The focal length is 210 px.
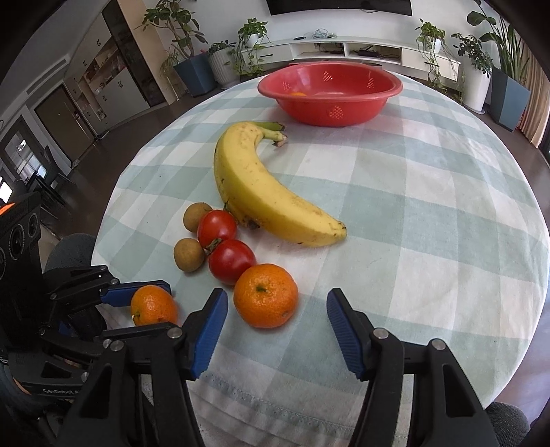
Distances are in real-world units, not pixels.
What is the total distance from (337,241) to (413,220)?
0.235 feet

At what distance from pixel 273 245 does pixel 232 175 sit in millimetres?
62

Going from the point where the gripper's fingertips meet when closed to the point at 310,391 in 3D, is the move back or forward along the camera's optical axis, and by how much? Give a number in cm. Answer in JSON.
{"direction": "back", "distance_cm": 2.8}

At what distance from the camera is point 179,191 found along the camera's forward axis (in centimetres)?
23.2

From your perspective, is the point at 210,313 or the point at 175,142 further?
the point at 175,142

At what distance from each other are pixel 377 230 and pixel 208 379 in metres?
0.164

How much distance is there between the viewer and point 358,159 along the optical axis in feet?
0.637

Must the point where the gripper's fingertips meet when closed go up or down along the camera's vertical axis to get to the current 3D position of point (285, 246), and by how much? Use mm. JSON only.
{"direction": "up", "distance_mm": 31}

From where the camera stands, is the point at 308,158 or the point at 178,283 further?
the point at 308,158

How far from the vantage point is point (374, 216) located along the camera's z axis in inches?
6.17

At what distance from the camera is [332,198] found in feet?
0.576

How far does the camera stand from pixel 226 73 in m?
1.770

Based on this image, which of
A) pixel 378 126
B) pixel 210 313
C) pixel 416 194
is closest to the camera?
pixel 210 313

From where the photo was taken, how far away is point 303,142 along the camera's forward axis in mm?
227

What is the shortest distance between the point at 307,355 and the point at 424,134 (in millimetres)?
282

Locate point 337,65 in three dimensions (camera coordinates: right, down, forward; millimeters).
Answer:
(105, -297, 260)

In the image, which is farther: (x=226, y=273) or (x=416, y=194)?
(x=416, y=194)

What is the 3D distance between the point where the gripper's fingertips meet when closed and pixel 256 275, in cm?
2.2

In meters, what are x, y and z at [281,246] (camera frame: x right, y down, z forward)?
(0.004, 0.006, 0.162)

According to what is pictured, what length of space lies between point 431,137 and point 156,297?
33.9 cm

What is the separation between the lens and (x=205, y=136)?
0.296 m

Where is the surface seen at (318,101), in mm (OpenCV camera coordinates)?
(43, -140, 179)

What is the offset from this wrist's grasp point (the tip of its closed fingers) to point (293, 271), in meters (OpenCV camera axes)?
(0.011, -0.013, 0.019)

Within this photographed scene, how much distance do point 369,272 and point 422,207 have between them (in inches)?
3.20

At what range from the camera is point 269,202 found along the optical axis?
12.9 cm

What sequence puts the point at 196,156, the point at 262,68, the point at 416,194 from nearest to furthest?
1. the point at 416,194
2. the point at 196,156
3. the point at 262,68

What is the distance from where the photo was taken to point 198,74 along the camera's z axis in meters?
1.795
